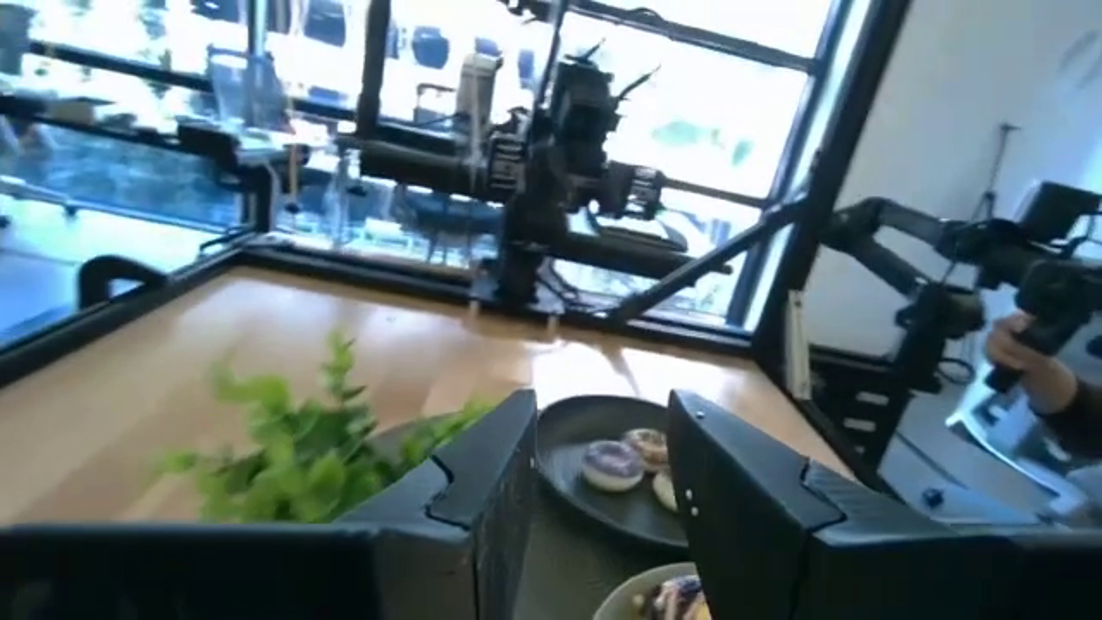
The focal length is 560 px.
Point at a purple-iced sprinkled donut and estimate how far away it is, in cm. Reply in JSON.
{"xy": [610, 457], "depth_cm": 44.3}
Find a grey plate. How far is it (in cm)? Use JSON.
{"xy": [644, 582], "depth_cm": 32.2}
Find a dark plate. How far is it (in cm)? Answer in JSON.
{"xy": [582, 419], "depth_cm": 50.0}
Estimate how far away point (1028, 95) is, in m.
2.30
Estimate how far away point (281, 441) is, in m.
0.17
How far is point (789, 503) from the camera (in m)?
0.06
